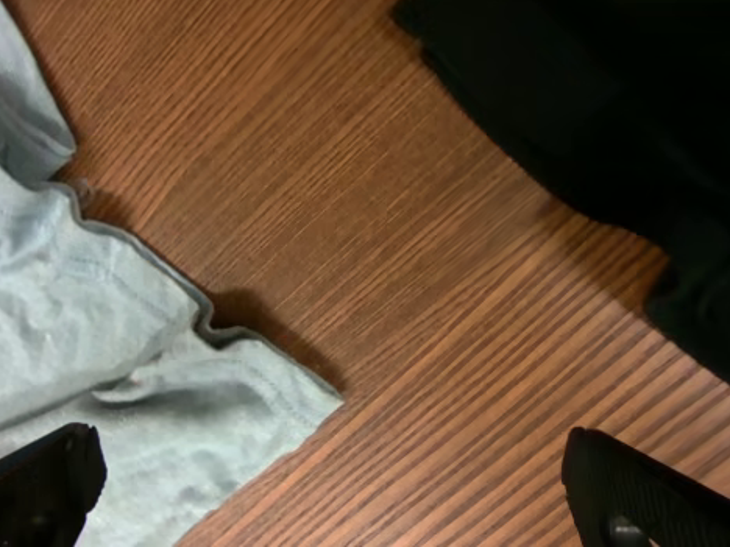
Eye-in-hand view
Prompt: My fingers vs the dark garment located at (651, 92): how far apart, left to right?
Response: It comes to 10.9 cm right.

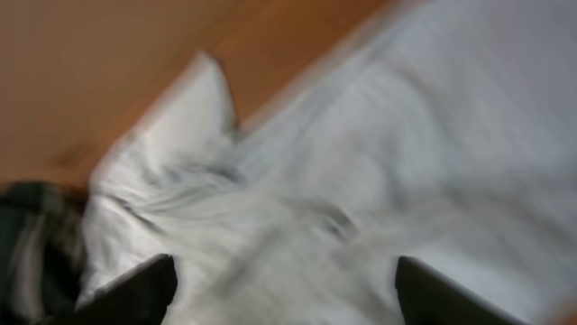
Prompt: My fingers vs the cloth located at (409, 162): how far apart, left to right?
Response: It comes to 8.7 cm right.

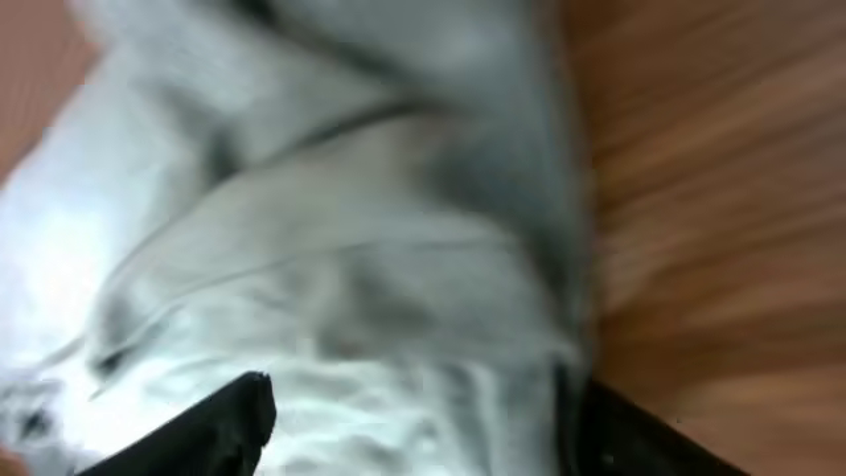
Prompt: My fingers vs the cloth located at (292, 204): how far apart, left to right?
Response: It comes to 3.0 cm left.

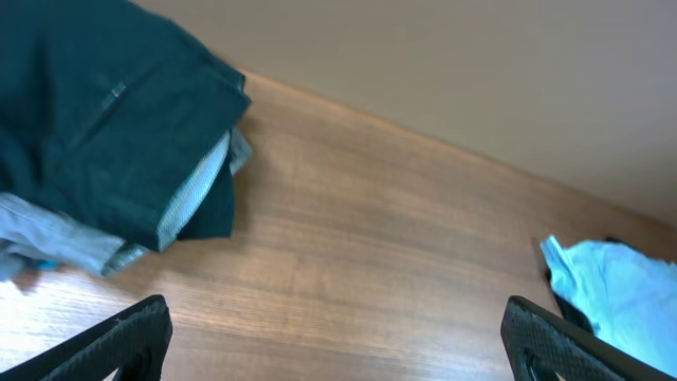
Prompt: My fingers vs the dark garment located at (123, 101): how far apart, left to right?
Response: It comes to 19.7 cm left.

